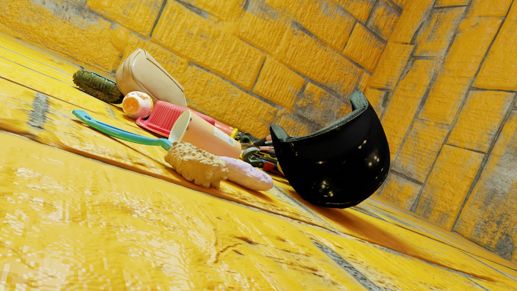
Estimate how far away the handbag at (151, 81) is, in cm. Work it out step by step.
Opposite edges: (131, 53), (186, 108)
Actual size across the view ~ 20.4 cm
Apparent size = sqrt((186 - 131)**2 + (108 - 53)**2) = 78 px
Focal length ~ 370 px
Depth = focal length * actual size / apparent size = 370 * 20.4 / 78 = 96.8 cm
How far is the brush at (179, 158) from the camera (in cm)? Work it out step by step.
Opposite edges: (73, 110), (219, 184)
Actual size across the view ~ 23.2 cm
Apparent size = sqrt((219 - 73)**2 + (184 - 110)**2) = 164 px
Depth = focal length * actual size / apparent size = 370 * 23.2 / 164 = 52.3 cm
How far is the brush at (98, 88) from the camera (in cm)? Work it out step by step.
Opposite edges: (73, 74), (123, 98)
Actual size across the view ~ 14.3 cm
Apparent size = sqrt((123 - 73)**2 + (98 - 74)**2) = 55 px
Depth = focal length * actual size / apparent size = 370 * 14.3 / 55 = 96.2 cm
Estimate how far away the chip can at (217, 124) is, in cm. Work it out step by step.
Opposite edges: (187, 107), (234, 136)
Actual size across the view ~ 16.2 cm
Apparent size = sqrt((234 - 187)**2 + (136 - 107)**2) = 55 px
Depth = focal length * actual size / apparent size = 370 * 16.2 / 55 = 109.0 cm
